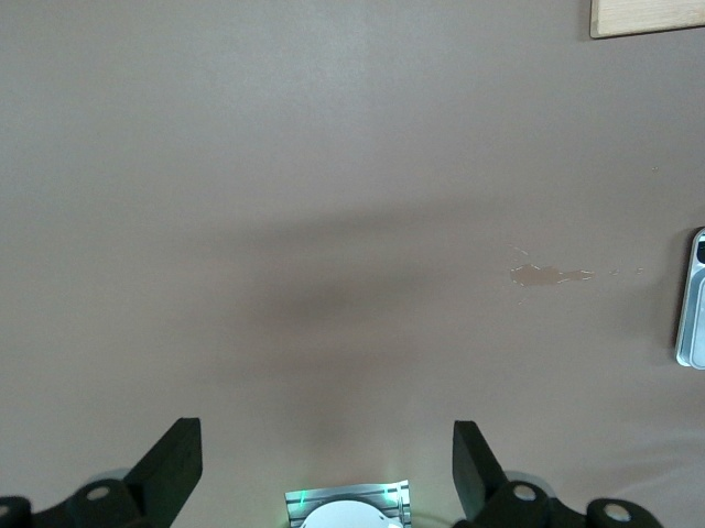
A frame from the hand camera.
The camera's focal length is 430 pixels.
depth of the spot at pixel (506,373)
The camera is 0.614 meters from the spot at pixel (506,373).
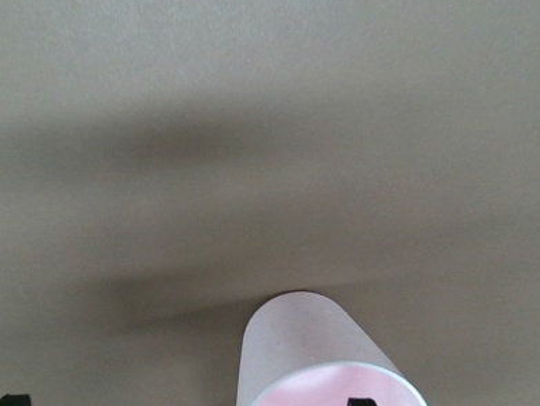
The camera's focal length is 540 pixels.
depth of the spot at pixel (493,17)
The camera is 0.251 meters from the spot at pixel (493,17).
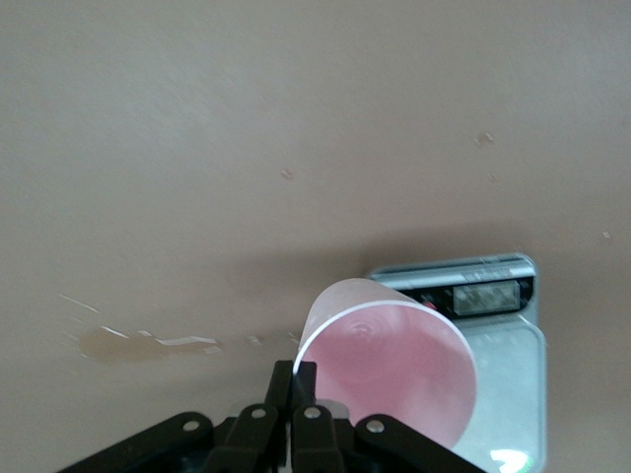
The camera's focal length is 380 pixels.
depth of the spot at pixel (546,70)
The camera is 0.307 meters from the spot at pixel (546,70).
